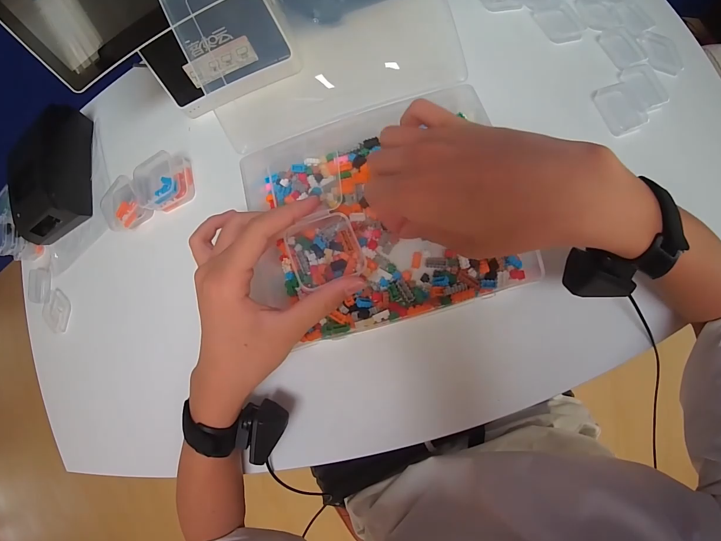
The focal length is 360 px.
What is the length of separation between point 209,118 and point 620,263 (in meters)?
0.442

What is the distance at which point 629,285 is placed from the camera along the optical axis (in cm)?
22.3

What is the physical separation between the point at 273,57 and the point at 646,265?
0.392 metres

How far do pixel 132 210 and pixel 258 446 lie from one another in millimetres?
290

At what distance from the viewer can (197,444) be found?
263mm

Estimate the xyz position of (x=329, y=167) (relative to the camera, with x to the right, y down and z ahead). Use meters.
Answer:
(-0.029, -0.099, 0.337)

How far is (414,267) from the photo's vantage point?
1.052ft

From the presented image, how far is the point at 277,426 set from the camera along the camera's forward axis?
29.4cm

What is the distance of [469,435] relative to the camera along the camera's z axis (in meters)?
0.375

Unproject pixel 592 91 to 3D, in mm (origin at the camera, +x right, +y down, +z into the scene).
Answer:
(258, -194, 298)

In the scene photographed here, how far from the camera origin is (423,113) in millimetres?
228

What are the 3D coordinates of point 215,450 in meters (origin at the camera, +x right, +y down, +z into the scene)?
(-0.123, 0.156, 0.263)

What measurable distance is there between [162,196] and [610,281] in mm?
425

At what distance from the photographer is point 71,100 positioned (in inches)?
15.87

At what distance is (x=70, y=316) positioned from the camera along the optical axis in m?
0.406

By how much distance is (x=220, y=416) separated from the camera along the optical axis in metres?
0.260

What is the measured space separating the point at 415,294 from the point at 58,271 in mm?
522
